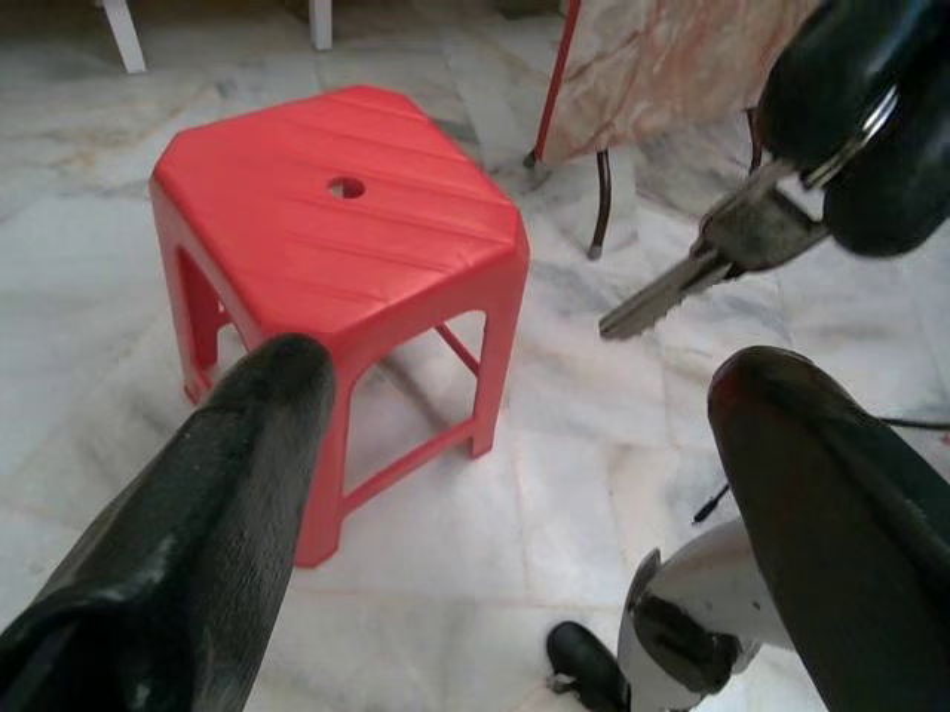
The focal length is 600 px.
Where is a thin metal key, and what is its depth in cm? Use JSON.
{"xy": [757, 230], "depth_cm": 11.0}
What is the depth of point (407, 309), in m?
0.499
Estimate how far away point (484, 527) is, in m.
0.835
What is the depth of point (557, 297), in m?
1.089
